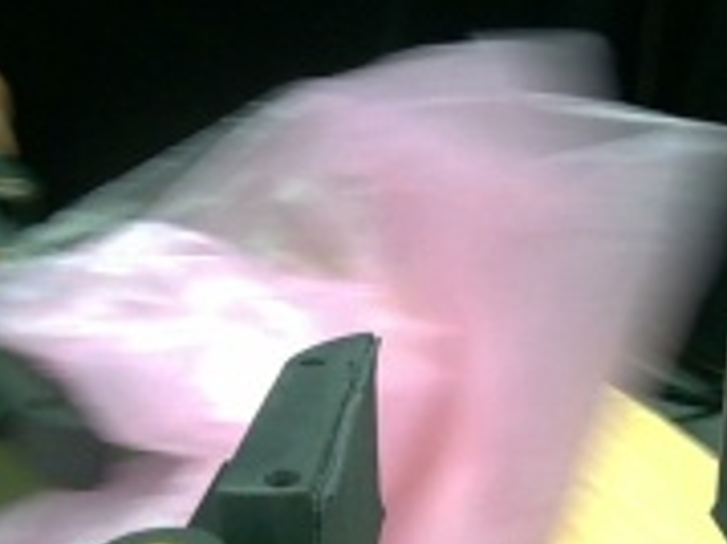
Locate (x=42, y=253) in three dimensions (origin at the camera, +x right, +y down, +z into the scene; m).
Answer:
(-0.067, -0.003, 0.197)

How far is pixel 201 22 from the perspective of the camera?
4.618ft

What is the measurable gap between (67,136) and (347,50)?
0.47 meters

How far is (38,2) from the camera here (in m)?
1.28

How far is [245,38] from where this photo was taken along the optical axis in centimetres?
145.3

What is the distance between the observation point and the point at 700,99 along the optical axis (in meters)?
1.55

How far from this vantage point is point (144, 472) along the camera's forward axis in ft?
0.57

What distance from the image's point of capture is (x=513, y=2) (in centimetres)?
162.3

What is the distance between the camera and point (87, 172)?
4.670 ft

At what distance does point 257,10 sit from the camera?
144.4 cm

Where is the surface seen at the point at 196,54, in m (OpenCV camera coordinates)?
(-0.248, -0.330, 1.425)

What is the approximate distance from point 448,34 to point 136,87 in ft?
1.81

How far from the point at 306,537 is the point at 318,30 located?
1.50 metres

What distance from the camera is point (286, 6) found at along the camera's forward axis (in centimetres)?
146.1

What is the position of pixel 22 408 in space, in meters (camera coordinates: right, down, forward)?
(-0.062, 0.026, 0.171)
